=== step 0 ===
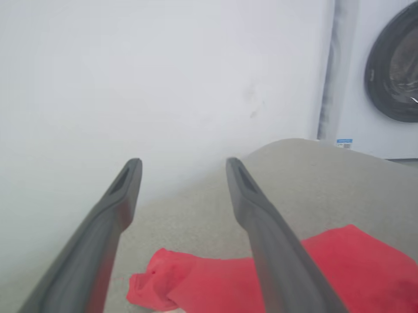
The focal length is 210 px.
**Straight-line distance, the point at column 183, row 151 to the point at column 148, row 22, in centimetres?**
33.7

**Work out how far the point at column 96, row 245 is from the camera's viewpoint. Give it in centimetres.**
6.3

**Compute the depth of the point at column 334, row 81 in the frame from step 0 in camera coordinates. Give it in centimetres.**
86.5

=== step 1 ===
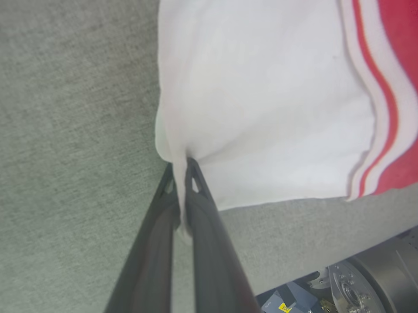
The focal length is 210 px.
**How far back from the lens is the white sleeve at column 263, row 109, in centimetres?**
10.2

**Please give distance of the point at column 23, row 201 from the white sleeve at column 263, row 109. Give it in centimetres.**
12.3

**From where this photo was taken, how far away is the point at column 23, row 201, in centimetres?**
9.3

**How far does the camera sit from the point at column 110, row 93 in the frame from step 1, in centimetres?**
8.6

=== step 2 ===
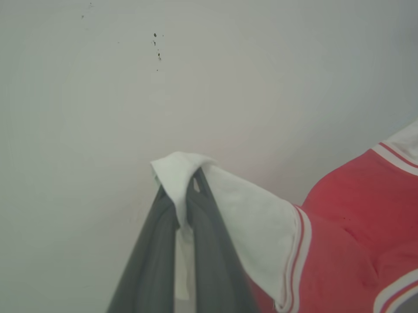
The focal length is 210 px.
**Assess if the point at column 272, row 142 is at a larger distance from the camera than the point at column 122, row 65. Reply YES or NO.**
YES

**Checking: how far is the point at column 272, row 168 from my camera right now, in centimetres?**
43.6

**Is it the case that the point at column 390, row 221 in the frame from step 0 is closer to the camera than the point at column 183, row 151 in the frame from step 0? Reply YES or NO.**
YES

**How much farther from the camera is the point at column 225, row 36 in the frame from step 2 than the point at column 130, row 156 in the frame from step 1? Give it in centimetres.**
27.5

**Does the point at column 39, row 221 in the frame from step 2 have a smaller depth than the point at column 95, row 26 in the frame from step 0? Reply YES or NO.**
YES

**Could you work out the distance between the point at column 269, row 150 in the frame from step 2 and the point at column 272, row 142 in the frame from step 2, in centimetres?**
1.5

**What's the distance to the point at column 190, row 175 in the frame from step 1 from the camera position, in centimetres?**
9.4

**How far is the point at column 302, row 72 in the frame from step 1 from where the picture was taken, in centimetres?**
10.1

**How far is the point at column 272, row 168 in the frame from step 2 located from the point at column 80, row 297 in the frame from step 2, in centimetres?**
43.3

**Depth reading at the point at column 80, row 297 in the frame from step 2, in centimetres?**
36.1

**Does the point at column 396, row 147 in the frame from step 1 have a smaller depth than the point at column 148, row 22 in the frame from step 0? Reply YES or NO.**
YES

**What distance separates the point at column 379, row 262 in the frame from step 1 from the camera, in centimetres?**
33.0

